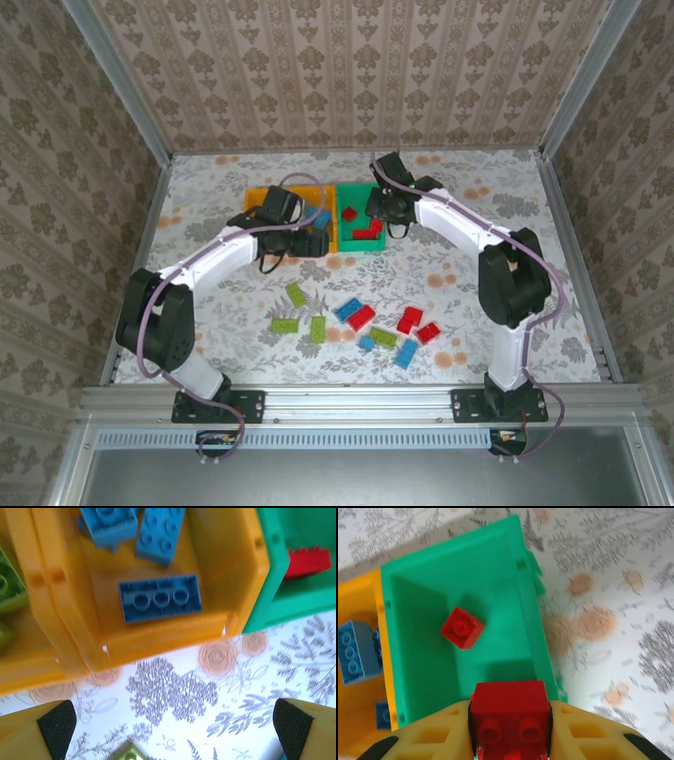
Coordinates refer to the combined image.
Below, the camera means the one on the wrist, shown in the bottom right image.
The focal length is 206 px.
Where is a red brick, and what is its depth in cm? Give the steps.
Location: (508, 713)
Opposite edges: (469, 720), (551, 720)
Size in the image = 551 − 469 = 82 px
Physical size ≈ 3.0 cm
Distance from the camera = focal length × physical size ÷ size in the image = 206 × 3.0 ÷ 82 = 7.5 cm
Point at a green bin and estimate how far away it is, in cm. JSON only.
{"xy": [529, 607], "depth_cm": 12.8}
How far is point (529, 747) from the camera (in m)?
0.077
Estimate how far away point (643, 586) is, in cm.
17.6
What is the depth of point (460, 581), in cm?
20.2
